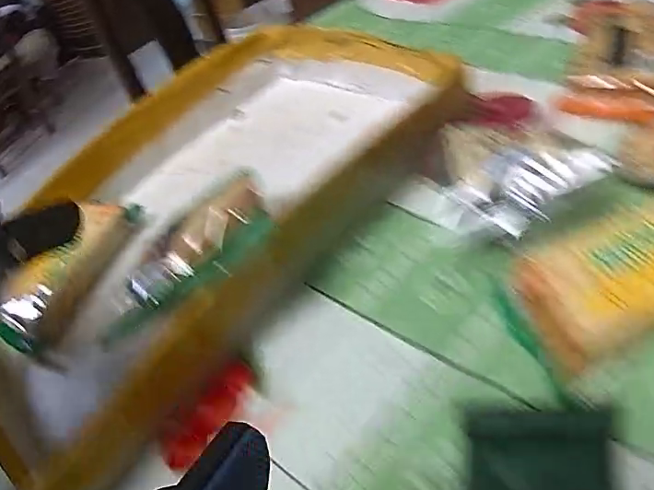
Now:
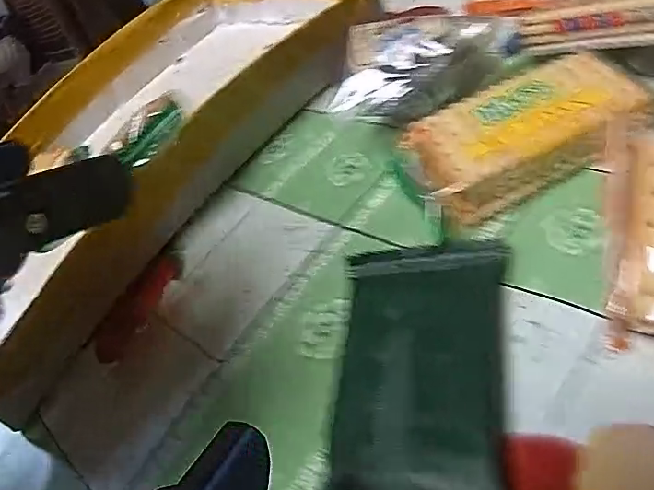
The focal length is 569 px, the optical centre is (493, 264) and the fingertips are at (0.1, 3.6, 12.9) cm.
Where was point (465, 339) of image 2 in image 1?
out of view
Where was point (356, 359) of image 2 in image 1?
out of view
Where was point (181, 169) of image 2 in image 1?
[261, 272]
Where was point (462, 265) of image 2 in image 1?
[582, 430]
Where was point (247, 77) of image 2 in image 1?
[338, 179]
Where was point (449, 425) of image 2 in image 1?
out of view
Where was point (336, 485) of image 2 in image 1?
out of view
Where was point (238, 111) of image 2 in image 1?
[322, 210]
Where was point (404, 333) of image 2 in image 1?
out of view
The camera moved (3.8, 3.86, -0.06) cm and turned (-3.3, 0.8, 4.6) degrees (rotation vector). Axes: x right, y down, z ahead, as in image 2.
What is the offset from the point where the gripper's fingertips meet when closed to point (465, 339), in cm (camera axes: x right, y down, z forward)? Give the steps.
Match in image 1: out of view, so can't triangulate
Estimated depth ≈ 15.7 cm
Right of the camera = (x - centre x) × depth / focal length = (465 - 493) × 15.7 / 569 = -0.8 cm
Down from the camera = (y - centre y) × depth / focal length = (339 - 264) × 15.7 / 569 = 2.1 cm
Offset = (right, down, depth) - fingertips = (-0.8, 2.1, 15.7) - (0.1, 3.6, 12.9) = (-0.9, -1.5, 2.8) cm
If I closed now, would that point be between the fingertips? no
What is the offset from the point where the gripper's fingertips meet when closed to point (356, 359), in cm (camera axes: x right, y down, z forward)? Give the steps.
Match in image 1: out of view, so can't triangulate
Estimated depth ≈ 15.9 cm
Right of the camera = (x - centre x) × depth / focal length = (356 - 493) × 15.9 / 569 = -3.8 cm
Down from the camera = (y - centre y) × depth / focal length = (359 - 264) × 15.9 / 569 = 2.7 cm
Offset = (right, down, depth) - fingertips = (-3.8, 2.7, 15.9) - (0.1, 3.6, 12.9) = (-3.9, -0.9, 3.0) cm
If I closed now, would that point be between the fingertips? no
